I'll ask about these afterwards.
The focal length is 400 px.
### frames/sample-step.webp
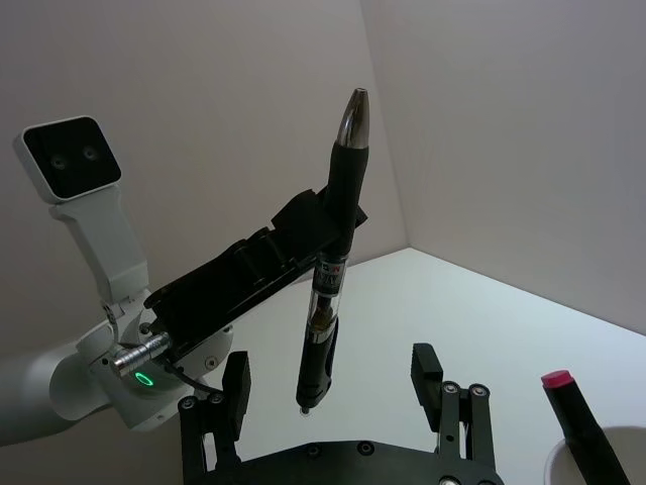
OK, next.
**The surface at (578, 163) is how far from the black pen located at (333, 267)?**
43cm

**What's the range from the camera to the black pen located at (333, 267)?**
14cm

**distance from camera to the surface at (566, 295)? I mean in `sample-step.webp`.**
52cm

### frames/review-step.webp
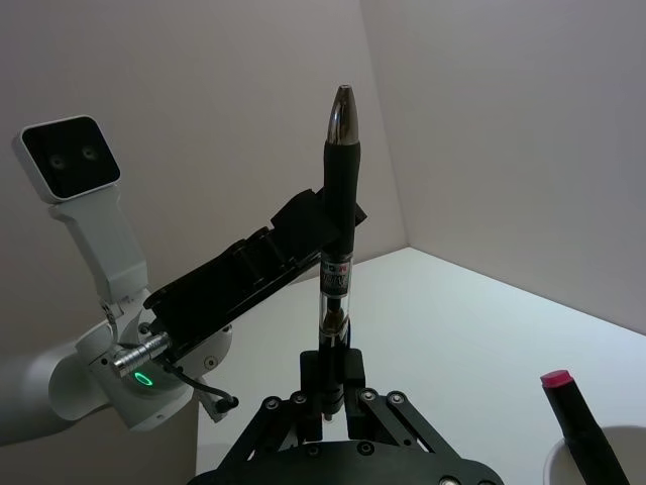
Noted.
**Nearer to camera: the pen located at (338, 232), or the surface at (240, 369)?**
The pen located at (338, 232)

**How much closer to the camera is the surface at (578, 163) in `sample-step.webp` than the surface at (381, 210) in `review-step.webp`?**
42cm

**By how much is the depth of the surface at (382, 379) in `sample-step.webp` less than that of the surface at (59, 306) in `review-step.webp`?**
26cm

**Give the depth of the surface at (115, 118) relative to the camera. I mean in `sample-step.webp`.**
69cm

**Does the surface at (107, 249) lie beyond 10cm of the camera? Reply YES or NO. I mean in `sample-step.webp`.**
YES

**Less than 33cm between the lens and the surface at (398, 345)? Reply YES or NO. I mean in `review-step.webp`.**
NO

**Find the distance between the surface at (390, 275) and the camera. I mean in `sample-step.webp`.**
77cm

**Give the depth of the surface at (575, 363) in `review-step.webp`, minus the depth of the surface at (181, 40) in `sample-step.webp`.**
-27cm

